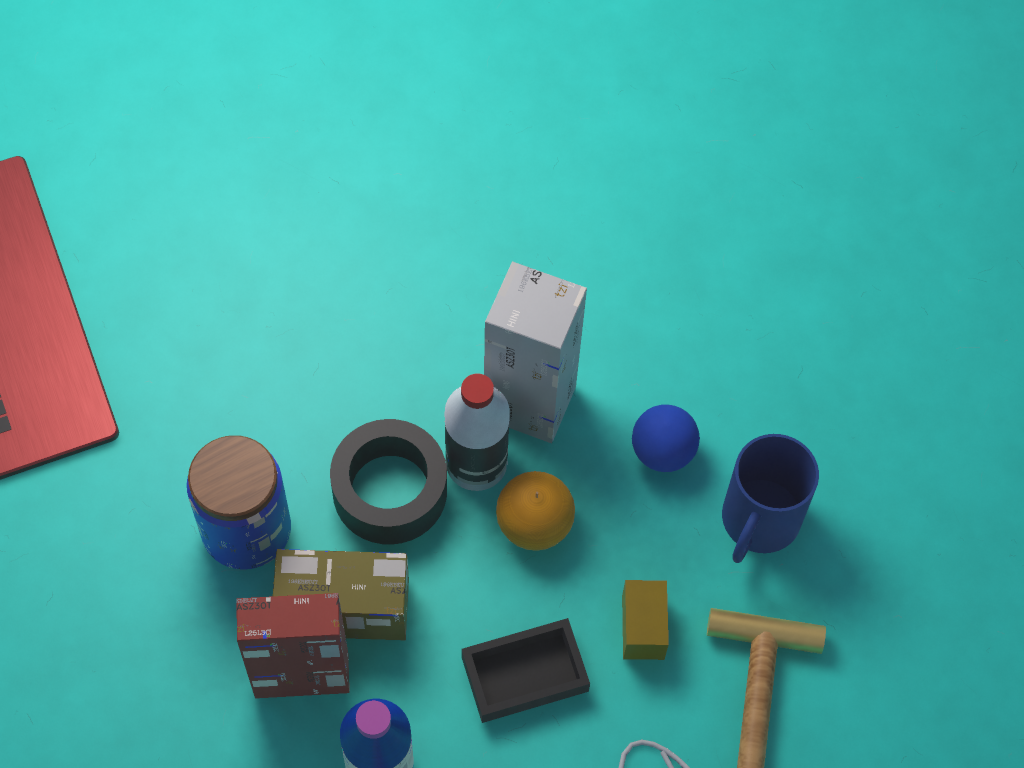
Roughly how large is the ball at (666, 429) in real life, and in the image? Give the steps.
Real size ~ 6.5 cm
Opposite edges: (666, 404), (666, 471)
Size in the image = 471 - 404 = 67 px
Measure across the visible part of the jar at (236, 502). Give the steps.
Real size ~ 8.6 cm
Opposite edges: (193, 513), (284, 490)
Size in the image = sqrt((284 - 193)**2 + (513 - 490)**2) = 94 px
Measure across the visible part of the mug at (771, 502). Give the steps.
Real size ~ 7.6 cm
Opposite edges: (728, 488), (805, 513)
Size in the image = sqrt((805 - 728)**2 + (513 - 488)**2) = 81 px
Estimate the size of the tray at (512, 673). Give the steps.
Real size ~ 10.6 cm
Opposite edges: (471, 686), (579, 654)
Size in the image = sqrt((579 - 471)**2 + (686 - 654)**2) = 113 px
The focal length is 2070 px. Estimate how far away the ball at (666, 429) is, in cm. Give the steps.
Depth = focal length * real size / size in the image = 2070 * 6.5 / 67 = 200.8 cm
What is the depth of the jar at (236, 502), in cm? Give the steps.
Depth = focal length * real size / size in the image = 2070 * 8.6 / 94 = 189.4 cm
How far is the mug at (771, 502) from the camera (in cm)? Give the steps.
Depth = focal length * real size / size in the image = 2070 * 7.6 / 81 = 194.2 cm
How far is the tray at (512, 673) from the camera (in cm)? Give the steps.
Depth = focal length * real size / size in the image = 2070 * 10.6 / 113 = 194.2 cm
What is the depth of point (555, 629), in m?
1.95
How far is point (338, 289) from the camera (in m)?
2.13
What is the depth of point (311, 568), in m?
1.93
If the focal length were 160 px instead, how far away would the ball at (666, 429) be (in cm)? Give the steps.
Depth = focal length * real size / size in the image = 160 * 6.5 / 67 = 15.5 cm
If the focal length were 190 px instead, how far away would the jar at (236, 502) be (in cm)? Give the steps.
Depth = focal length * real size / size in the image = 190 * 8.6 / 94 = 17.4 cm
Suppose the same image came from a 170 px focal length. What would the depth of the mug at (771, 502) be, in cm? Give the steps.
Depth = focal length * real size / size in the image = 170 * 7.6 / 81 = 16.0 cm
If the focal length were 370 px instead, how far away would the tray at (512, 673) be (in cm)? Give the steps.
Depth = focal length * real size / size in the image = 370 * 10.6 / 113 = 34.7 cm
